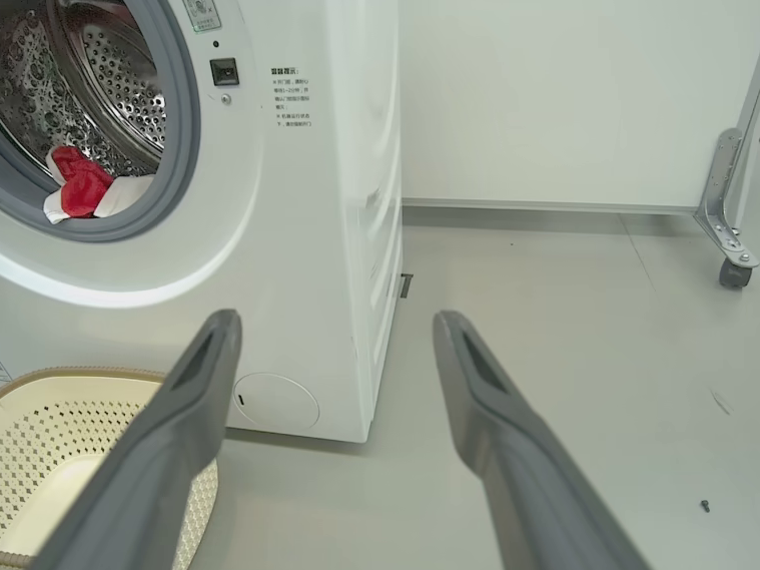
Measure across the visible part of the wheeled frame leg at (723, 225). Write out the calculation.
Physical size ≈ 25.1 cm
Endpoints: (715, 147), (731, 287)
Apparent size = sqrt((731 - 715)^2 + (287 - 147)^2) = 141 px
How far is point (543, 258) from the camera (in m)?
0.98
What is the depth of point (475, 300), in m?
0.90
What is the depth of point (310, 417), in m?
0.61
